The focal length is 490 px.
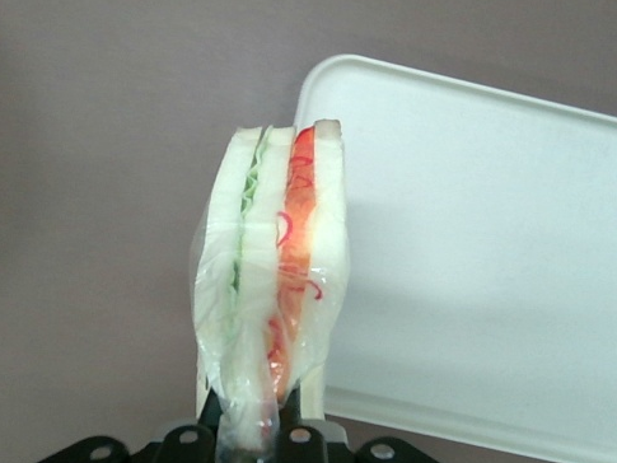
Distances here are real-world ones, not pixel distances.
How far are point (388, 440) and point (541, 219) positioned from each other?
1.020 ft

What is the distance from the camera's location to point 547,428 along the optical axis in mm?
392

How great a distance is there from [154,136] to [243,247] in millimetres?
238

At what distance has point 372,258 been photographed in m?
0.373

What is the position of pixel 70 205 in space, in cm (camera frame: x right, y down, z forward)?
(-18.0, -2.0, 36.8)

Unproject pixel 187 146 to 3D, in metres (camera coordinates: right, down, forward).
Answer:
(-0.090, -0.063, 0.365)

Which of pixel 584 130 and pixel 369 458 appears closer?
pixel 369 458

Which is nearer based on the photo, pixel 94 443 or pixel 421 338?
pixel 94 443

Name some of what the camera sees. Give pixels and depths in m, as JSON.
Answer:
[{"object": "sandwich", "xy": [274, 270], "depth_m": 0.154}]

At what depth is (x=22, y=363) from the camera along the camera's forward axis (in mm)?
380

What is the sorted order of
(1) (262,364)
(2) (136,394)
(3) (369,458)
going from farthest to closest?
(2) (136,394), (1) (262,364), (3) (369,458)

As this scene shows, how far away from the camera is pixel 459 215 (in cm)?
37.2

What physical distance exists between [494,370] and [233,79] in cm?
29.8

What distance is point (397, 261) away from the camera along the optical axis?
37.4cm

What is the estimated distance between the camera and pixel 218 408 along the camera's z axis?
0.430 feet

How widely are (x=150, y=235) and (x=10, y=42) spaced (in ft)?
0.565

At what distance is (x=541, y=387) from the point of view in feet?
1.274

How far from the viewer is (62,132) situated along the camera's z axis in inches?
14.24
